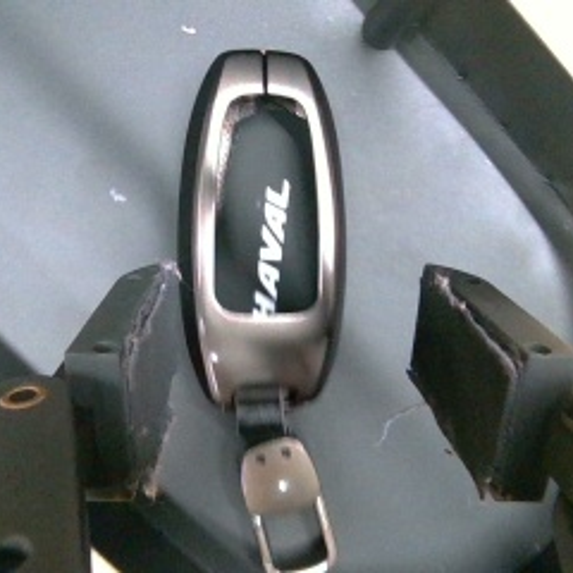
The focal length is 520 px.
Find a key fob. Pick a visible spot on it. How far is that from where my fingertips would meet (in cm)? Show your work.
Where the fingertips would meet: pixel (295, 316), depth ≈ 11.2 cm
Key fob: pixel (261, 208), depth ≈ 13.1 cm
Ahead = object depth - fingertip depth = 13.1 - 11.2 = 1.9 cm
Right of the fingertips ≈ -0.7 cm
Down from the fingertips ≈ -2.6 cm
Total distance = √(ahead² + right² + down²) = √(1.9² + (-0.7)² + (-2.6)²) = 3.3 cm
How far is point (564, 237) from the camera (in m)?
0.156
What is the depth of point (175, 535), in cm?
14.6
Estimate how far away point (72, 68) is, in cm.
13.5
